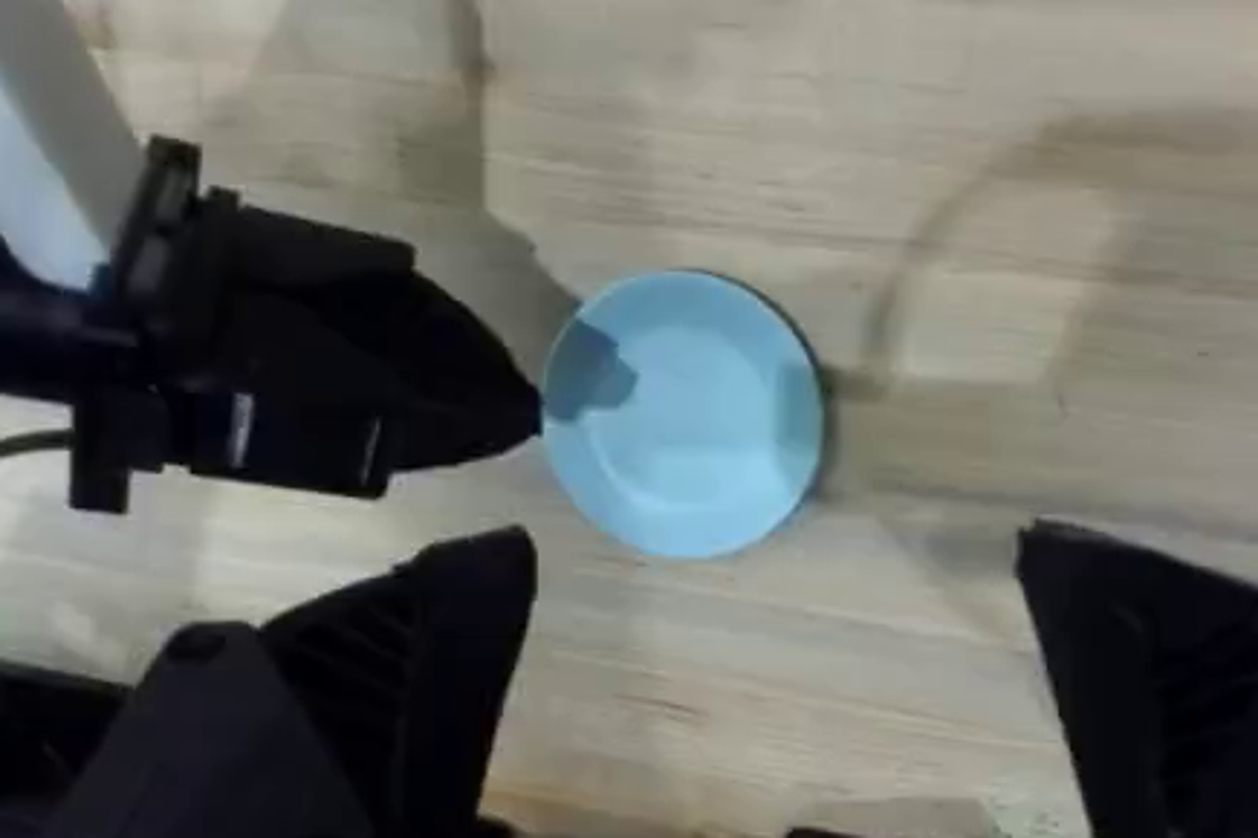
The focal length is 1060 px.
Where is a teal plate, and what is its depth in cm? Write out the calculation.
Position in the image: (683, 394)
Edges: (683, 273), (683, 556)
Size in the image = 556 - 273 = 283 px
True size: about 11.3 cm
Distance = focal length * true size / size in the image = 1060 * 11.3 / 283 = 42.3 cm
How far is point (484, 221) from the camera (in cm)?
42.0
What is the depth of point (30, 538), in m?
0.499
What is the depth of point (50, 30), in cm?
25.0
